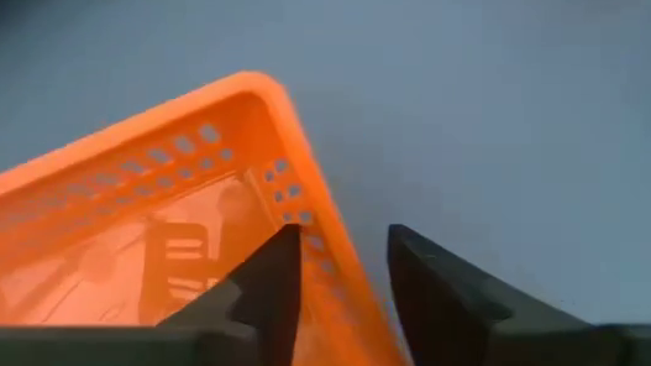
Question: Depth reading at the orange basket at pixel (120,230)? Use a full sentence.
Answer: The camera is separated from the orange basket at pixel (120,230) by 13.1 cm.

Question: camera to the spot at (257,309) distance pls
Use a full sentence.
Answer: The camera sees the spot at (257,309) at a depth of 6.2 cm.

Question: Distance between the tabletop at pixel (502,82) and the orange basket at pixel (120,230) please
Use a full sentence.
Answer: The vector from the tabletop at pixel (502,82) to the orange basket at pixel (120,230) has a length of 14.9 cm.

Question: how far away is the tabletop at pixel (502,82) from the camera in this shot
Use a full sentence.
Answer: The distance between the lens and the tabletop at pixel (502,82) is 15.5 cm.

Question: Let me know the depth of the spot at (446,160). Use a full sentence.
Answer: The spot at (446,160) is at a depth of 15.2 cm.

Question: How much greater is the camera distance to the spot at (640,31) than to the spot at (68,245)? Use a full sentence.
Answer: The extra depth of the spot at (640,31) over the spot at (68,245) is 3.4 cm.

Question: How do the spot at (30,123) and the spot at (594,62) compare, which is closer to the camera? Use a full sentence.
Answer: When the spot at (30,123) and the spot at (594,62) are compared by distance to the camera, the closer is the spot at (30,123).

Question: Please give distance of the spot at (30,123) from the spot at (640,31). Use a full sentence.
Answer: As the crow flies, the spot at (30,123) to the spot at (640,31) is 23.4 cm.

